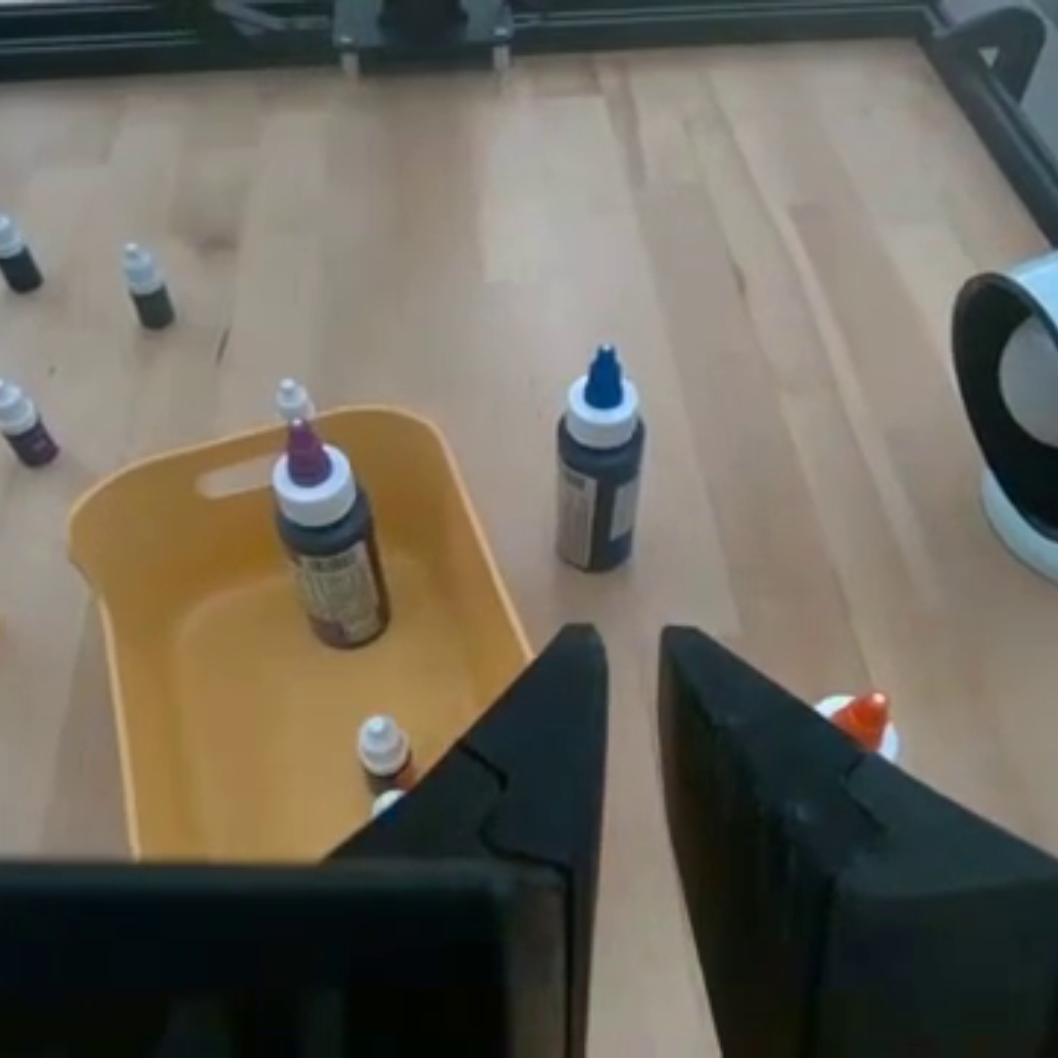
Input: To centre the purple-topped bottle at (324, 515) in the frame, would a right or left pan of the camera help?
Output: Left
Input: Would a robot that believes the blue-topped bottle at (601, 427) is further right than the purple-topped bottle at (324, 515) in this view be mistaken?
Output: No
